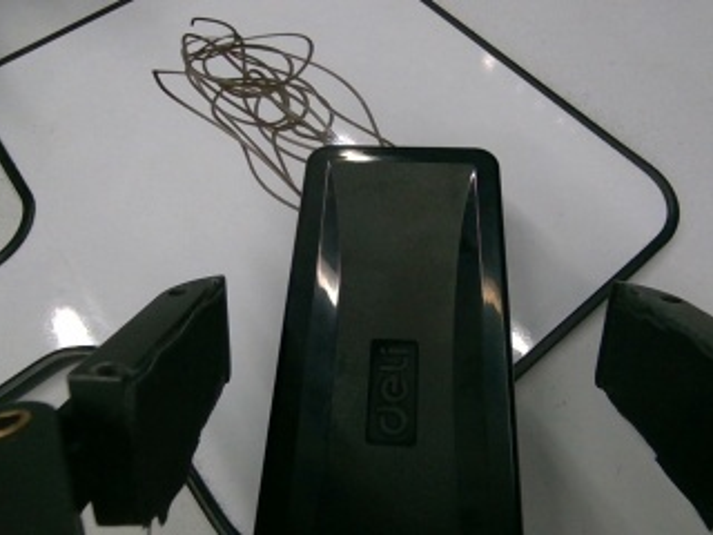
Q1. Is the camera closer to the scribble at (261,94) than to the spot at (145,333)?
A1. no

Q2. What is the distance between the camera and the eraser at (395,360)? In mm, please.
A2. approximately 101 mm

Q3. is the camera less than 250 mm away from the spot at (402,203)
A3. yes

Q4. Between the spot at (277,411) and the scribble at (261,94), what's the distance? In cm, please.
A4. approximately 11.8 cm

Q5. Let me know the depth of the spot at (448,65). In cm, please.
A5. approximately 17.4 cm

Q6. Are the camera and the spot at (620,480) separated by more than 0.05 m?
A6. yes

